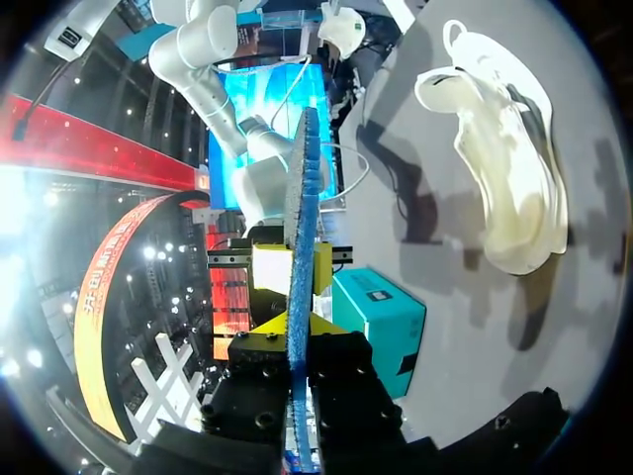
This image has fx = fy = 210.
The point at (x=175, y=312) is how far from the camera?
4.809 meters.
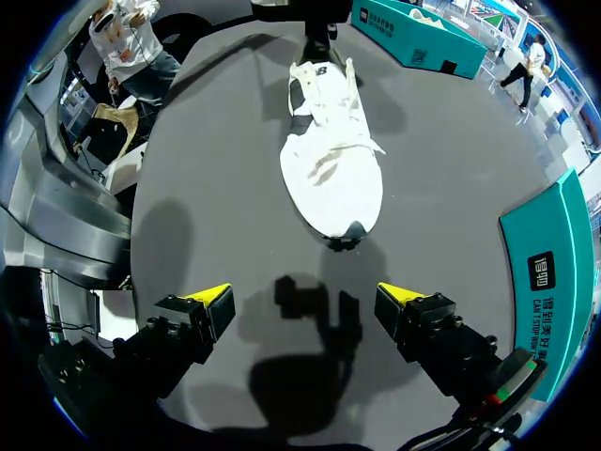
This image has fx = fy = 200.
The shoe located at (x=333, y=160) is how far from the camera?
0.183 meters.
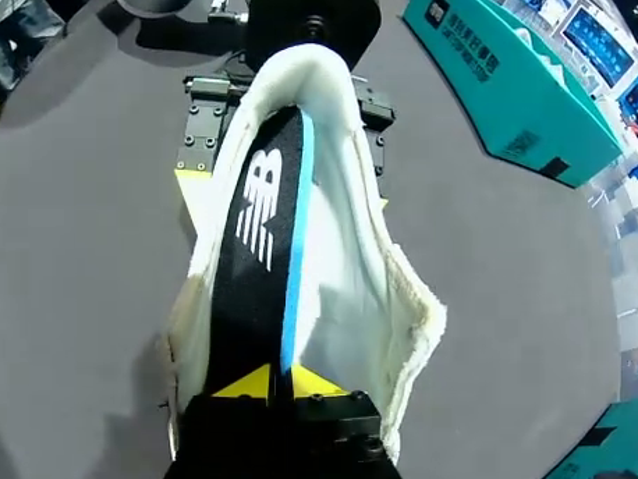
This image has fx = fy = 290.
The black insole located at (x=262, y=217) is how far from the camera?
0.116 meters.
